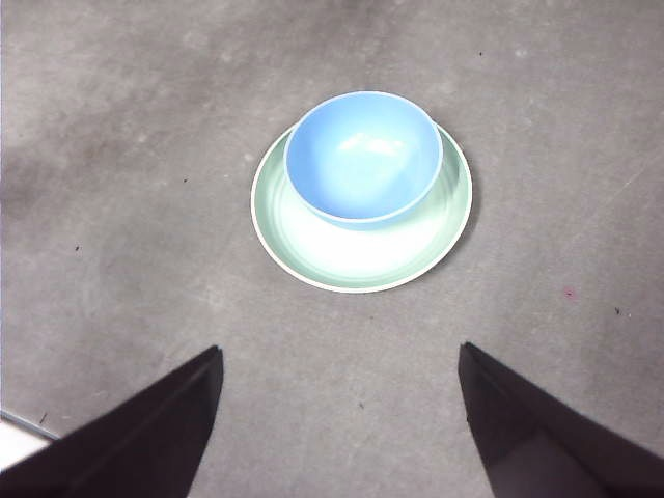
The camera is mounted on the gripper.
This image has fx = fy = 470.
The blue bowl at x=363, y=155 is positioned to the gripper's right.
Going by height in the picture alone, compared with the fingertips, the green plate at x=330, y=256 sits higher.
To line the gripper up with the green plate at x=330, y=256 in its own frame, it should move 0.9 cm left and 9.0 cm down.
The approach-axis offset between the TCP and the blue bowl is 36.5 cm.
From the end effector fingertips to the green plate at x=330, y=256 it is 30.3 cm.
